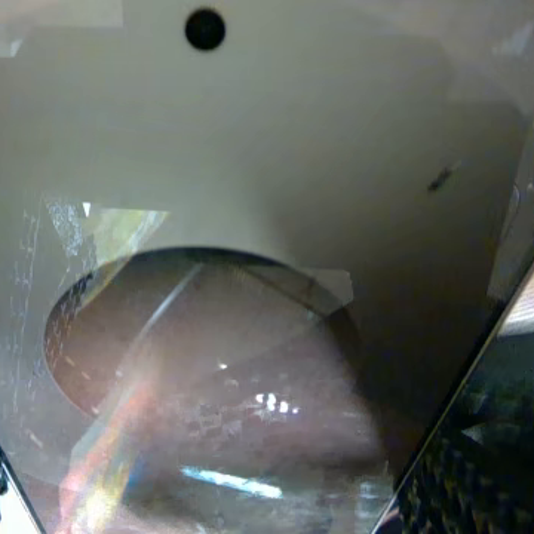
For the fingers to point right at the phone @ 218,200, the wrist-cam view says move up.
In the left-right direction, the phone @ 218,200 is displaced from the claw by 3 millimeters to the right.
